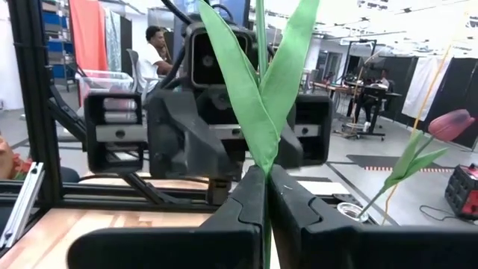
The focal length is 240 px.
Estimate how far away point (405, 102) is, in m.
5.594
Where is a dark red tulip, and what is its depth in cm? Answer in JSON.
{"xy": [449, 125], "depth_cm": 31.3}
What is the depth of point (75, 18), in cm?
323.6
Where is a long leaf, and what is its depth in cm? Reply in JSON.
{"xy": [258, 127], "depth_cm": 11.0}
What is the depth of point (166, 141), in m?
0.162
